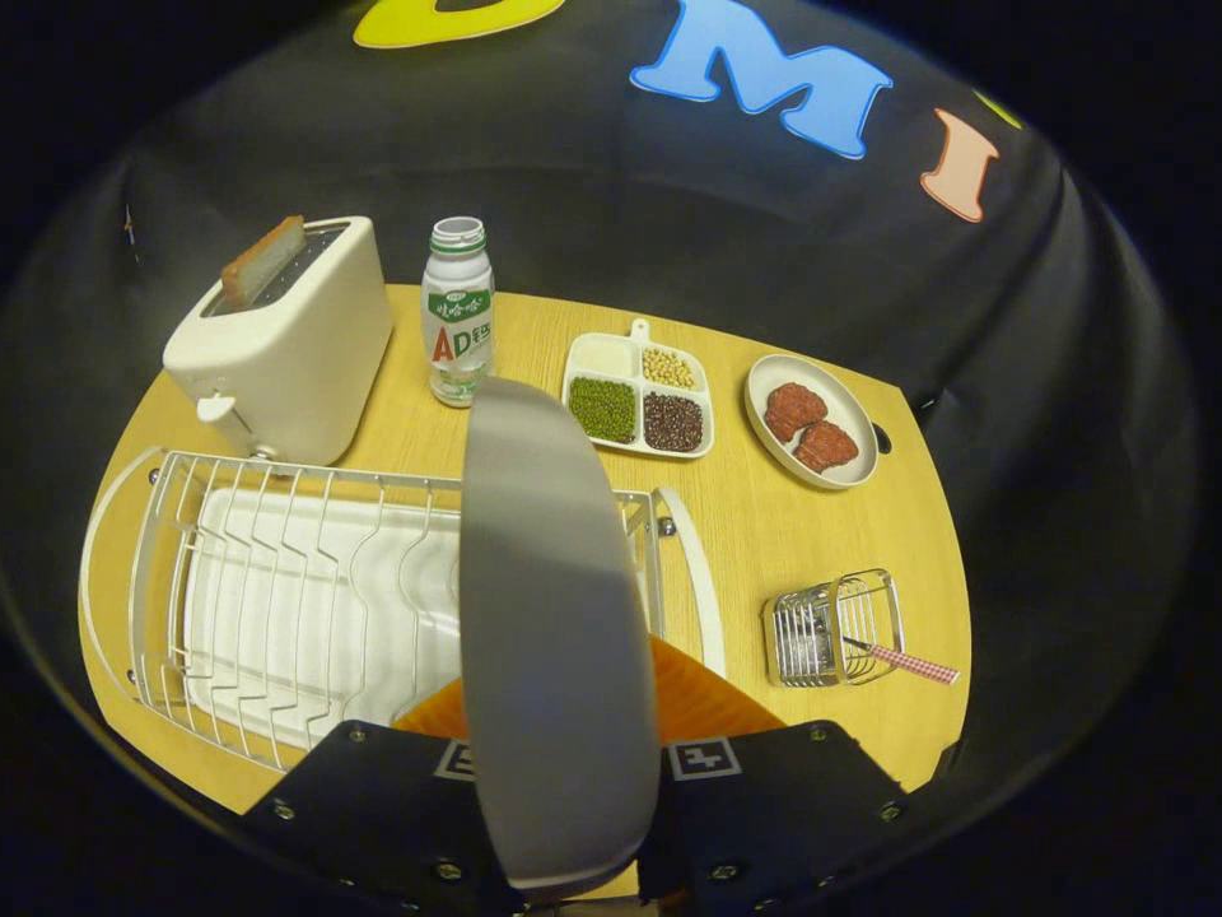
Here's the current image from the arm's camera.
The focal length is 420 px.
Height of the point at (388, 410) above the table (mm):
0
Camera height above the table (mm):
305
